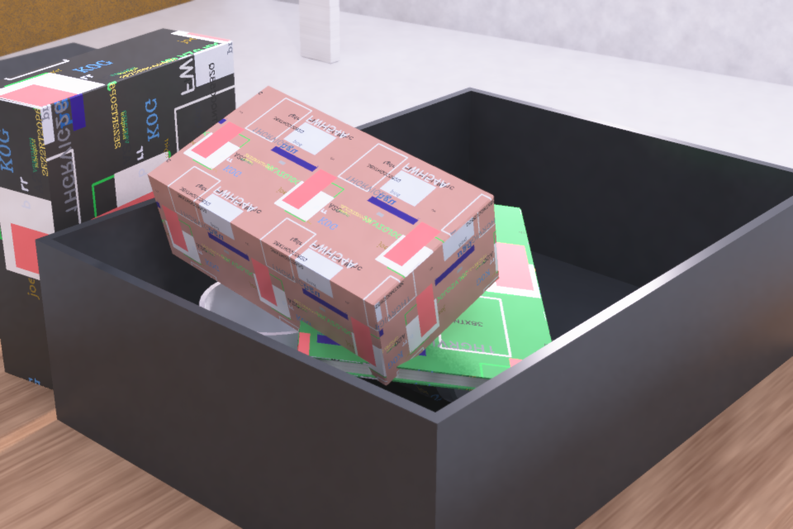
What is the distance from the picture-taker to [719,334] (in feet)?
2.531

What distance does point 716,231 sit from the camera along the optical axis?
2.965ft

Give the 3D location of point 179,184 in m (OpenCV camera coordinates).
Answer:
(-0.121, -0.044, 0.724)

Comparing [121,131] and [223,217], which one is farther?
[121,131]

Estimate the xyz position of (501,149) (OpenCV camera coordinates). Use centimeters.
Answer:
(8.2, -8.9, 100.9)

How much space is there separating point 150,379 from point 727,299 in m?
0.336

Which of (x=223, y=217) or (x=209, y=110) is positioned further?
(x=209, y=110)

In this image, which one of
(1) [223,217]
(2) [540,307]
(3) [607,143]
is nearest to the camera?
(1) [223,217]

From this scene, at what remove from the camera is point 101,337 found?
0.732 m

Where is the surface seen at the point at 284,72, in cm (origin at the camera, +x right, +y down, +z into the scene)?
(-31.8, -54.5, 369.7)

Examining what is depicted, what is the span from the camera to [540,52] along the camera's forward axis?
12.784ft

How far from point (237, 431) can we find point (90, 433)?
0.145m

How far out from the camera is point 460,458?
590 mm

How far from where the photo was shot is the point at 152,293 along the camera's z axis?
2.244ft

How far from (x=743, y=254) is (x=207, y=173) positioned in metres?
0.314

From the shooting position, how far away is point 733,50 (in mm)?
3649

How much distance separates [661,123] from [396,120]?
2.450 meters

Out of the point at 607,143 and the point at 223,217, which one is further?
the point at 607,143

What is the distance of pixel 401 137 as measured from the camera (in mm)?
963

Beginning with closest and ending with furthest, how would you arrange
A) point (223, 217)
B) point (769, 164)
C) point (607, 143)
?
point (223, 217)
point (769, 164)
point (607, 143)

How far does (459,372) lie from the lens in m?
0.693

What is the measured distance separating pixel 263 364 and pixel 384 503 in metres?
0.092

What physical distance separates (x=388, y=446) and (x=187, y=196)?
205 millimetres
